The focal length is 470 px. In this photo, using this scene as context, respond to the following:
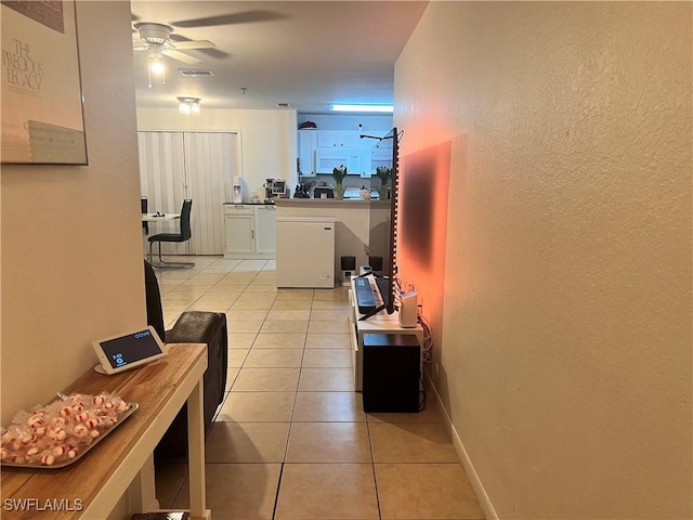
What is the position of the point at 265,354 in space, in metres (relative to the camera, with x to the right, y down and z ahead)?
(-0.59, 0.70, 3.48)

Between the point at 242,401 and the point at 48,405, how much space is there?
1769 mm

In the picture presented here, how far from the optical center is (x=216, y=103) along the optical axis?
22.5 ft

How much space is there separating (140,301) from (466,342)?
1.35m

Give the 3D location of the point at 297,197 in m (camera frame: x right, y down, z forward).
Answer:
(-0.65, -0.82, 6.22)

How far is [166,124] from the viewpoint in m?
7.45

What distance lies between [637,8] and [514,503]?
143 centimetres

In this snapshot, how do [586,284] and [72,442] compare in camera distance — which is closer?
[72,442]

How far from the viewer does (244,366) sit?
3270 mm

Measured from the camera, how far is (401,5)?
2.88m

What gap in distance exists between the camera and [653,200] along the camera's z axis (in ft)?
2.90

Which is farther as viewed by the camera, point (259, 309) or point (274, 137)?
point (274, 137)

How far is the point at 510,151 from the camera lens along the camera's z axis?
1591 mm

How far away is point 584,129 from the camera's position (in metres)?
1.13

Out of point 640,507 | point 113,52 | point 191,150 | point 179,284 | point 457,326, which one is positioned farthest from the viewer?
point 191,150

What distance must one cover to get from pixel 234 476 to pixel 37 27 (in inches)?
70.9

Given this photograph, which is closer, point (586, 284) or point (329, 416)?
point (586, 284)

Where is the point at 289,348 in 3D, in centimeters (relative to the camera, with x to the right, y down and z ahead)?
(-44, 68, 362)

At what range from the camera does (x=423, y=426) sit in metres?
2.51

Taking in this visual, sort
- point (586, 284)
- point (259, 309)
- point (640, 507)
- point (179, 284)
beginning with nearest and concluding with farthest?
point (640, 507), point (586, 284), point (259, 309), point (179, 284)

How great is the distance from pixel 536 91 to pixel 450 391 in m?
1.54

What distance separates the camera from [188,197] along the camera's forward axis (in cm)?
762

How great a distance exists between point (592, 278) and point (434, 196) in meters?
1.67
